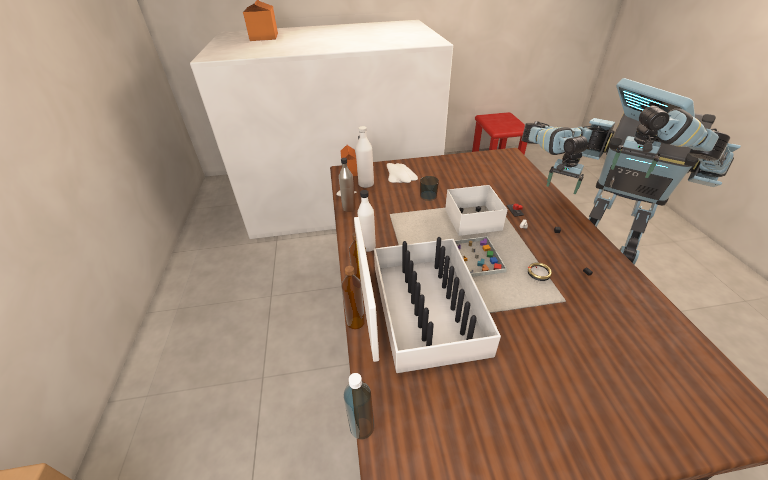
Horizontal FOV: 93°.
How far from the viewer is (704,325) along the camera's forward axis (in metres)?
2.192

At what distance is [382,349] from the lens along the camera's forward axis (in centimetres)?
127.4

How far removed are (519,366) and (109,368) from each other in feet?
6.861

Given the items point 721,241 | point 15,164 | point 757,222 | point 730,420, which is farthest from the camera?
point 721,241

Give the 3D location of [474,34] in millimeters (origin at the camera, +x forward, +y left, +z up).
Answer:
(3314, -820, 1862)

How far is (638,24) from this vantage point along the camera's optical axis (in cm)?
319.6

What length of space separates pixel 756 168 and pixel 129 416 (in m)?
4.060

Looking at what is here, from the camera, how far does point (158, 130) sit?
9.408 feet

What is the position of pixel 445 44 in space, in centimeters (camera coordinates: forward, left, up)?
(227.1, -38.2, 121.4)

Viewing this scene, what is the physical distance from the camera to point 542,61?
3.566 meters

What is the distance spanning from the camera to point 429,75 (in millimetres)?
2356

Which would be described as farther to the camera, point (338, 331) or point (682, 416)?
point (338, 331)

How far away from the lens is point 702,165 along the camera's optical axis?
5.260 ft

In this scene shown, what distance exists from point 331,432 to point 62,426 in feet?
3.890

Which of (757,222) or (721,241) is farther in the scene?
(721,241)

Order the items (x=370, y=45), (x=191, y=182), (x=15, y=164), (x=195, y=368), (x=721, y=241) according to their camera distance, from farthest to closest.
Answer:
1. (x=191, y=182)
2. (x=721, y=241)
3. (x=370, y=45)
4. (x=195, y=368)
5. (x=15, y=164)

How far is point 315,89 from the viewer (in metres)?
2.298

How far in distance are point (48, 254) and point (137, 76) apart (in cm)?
161.4

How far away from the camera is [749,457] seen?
38.78 inches

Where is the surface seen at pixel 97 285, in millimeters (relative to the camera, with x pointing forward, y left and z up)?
(1958, 1534, -244)

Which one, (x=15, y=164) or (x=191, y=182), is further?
(x=191, y=182)

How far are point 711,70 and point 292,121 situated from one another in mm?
3009

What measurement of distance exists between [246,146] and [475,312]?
1.900 meters
